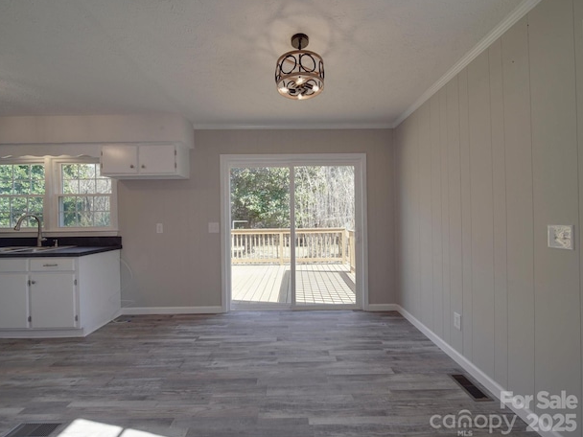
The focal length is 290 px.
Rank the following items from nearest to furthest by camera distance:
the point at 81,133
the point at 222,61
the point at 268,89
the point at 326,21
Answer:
the point at 326,21, the point at 222,61, the point at 268,89, the point at 81,133

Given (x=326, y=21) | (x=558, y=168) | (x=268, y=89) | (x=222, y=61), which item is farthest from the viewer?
(x=268, y=89)

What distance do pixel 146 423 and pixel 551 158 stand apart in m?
2.72

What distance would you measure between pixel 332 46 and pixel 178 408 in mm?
2651

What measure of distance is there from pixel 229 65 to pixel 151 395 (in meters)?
2.50

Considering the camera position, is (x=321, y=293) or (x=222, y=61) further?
(x=321, y=293)

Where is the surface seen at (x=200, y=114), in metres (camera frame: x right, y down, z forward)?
(-1.06, -1.22, 3.35)

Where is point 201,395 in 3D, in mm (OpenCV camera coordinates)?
(-619, 1222, 1979)

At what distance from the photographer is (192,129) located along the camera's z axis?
3.66 metres

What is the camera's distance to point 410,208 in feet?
10.7

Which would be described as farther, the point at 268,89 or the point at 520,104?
the point at 268,89

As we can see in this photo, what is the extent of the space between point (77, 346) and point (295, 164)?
3.06 meters

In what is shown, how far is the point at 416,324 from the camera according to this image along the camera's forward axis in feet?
10.2

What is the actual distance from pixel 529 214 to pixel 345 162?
7.74ft

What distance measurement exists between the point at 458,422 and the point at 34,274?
3.88m

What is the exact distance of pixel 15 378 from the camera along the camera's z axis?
224 cm

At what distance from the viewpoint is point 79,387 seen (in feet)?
6.88

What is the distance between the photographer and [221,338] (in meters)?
2.92

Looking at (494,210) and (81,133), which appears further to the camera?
(81,133)

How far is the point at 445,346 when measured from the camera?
254 centimetres

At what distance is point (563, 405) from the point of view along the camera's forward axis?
1.45m

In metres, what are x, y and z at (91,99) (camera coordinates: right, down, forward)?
(-2.01, -1.20, 2.87)

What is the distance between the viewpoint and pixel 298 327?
3.19 meters
